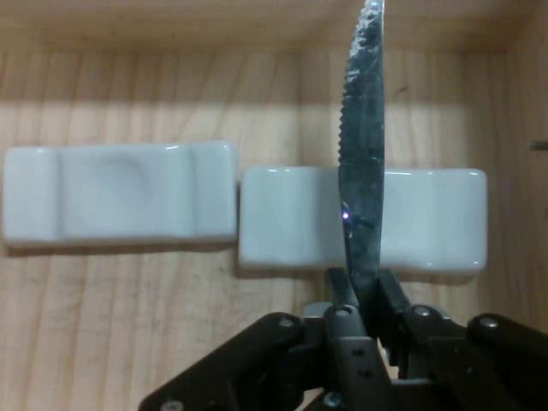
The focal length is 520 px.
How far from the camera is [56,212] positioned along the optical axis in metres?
0.224

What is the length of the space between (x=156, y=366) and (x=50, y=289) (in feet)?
0.194

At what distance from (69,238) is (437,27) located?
0.186 m

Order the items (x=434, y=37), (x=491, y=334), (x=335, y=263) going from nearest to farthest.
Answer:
(x=491, y=334), (x=335, y=263), (x=434, y=37)

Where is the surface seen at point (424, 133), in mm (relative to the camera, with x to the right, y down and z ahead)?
(70, -33, 242)

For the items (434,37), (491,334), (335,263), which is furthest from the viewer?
(434,37)

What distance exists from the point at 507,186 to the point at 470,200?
0.030m

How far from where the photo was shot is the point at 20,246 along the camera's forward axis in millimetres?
228

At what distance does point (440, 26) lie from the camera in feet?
0.766

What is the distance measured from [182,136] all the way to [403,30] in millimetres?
113

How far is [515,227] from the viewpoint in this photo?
0.747ft

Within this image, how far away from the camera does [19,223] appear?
0.224 m

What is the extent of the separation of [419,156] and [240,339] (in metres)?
0.147

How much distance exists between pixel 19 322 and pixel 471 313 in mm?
196

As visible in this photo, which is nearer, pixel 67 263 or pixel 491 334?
pixel 491 334

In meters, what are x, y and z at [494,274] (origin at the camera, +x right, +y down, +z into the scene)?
(0.095, 0.030, 0.226)

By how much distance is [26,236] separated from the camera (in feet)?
0.736

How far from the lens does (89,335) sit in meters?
0.227

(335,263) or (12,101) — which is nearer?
(335,263)

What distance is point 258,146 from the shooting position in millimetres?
243

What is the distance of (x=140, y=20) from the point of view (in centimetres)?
23.4

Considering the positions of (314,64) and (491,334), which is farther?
(314,64)

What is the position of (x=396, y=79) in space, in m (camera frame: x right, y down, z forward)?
(0.058, -0.060, 0.249)
